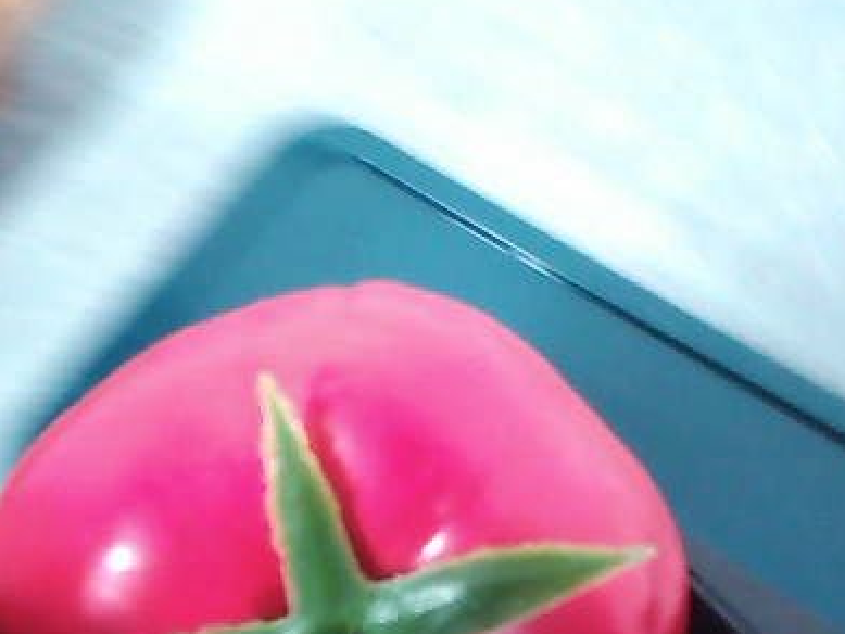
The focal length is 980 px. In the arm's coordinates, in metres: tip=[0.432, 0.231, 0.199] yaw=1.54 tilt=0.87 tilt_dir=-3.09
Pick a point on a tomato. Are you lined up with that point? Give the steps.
Tomato: at (361, 600)
Where the gripper would land if lowered straight down: (336, 551)
Offset right in the picture: about 0.004 m
Offset up in the picture: about -0.015 m
Picture right, in the arm's axes = (cos(yaw), sin(yaw)) = (cos(1.54), sin(1.54)) = (0.031, 1.000)
Picture up, in the arm's axes = (-sin(yaw), cos(yaw)) = (-1.000, 0.031)
Move = offset right * picture right + offset up * picture up = 0.004 * (0.031, 1.000) + (-0.015) * (-1.000, 0.031) = (0.015, 0.004) m
Target = tip + move = (0.432, 0.231) + (0.015, 0.004) = (0.447, 0.235) m
Distance to move = sqrt(0.015^2 + 0.004^2) = 0.016 m
Lined up (within 0.02 m)? 0.016 < 0.02, so yes
